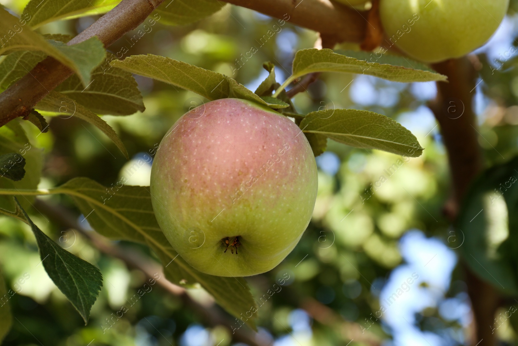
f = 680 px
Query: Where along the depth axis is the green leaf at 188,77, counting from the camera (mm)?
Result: 282 mm
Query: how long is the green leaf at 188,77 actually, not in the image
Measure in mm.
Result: 72 mm
